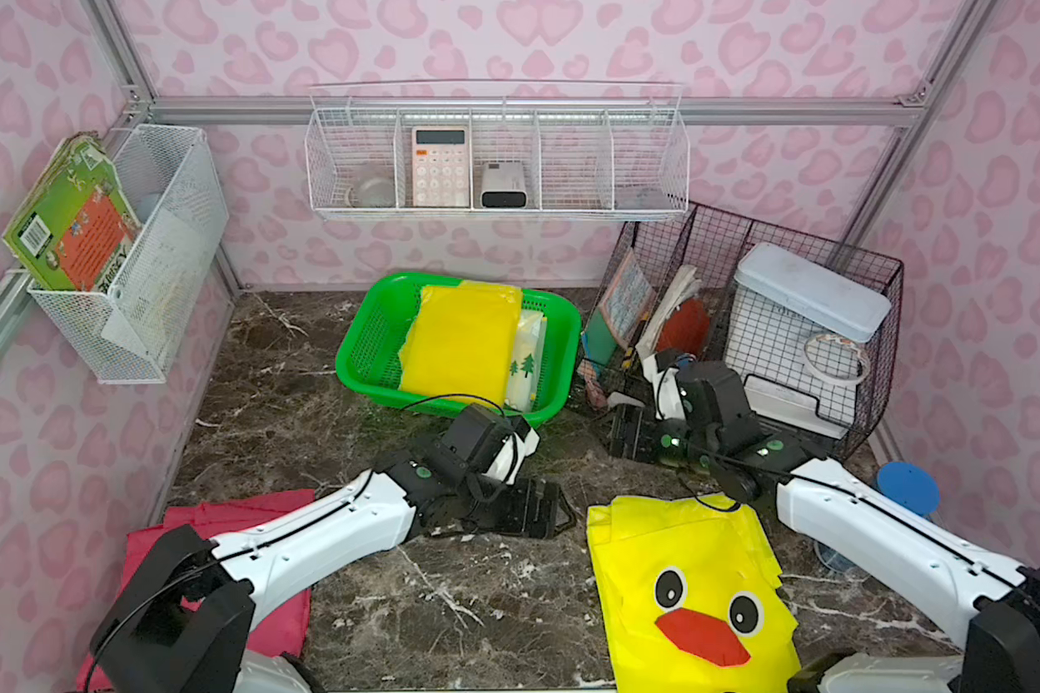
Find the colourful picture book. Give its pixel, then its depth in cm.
(627, 300), 110.5 cm
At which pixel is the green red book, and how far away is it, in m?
(79, 225), 0.738 m
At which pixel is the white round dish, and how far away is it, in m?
(375, 191), 0.945 m
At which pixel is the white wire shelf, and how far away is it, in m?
(410, 148), 0.948 m
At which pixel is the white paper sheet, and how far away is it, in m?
(151, 309), 0.842 m
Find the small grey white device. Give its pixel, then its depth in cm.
(502, 185), 94.4 cm
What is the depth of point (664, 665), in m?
0.80
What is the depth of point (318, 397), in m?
1.08
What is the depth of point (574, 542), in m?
0.90
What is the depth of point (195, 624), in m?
0.42
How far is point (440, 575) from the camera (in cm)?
87.5
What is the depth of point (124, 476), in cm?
93.8
